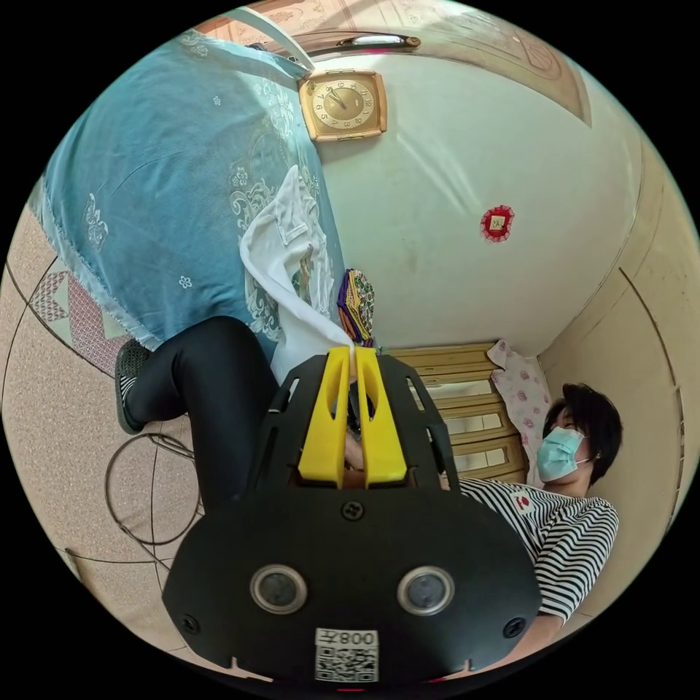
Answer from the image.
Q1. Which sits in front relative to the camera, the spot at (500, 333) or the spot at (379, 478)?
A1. spot at (379, 478)

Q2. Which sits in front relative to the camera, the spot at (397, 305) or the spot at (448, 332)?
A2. spot at (397, 305)

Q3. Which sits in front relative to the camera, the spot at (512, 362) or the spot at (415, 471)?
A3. spot at (415, 471)

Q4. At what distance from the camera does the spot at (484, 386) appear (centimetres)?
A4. 176

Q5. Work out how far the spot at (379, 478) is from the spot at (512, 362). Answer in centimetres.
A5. 242

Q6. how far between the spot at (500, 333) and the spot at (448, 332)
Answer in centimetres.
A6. 63

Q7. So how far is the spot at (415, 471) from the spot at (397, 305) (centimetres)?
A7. 162

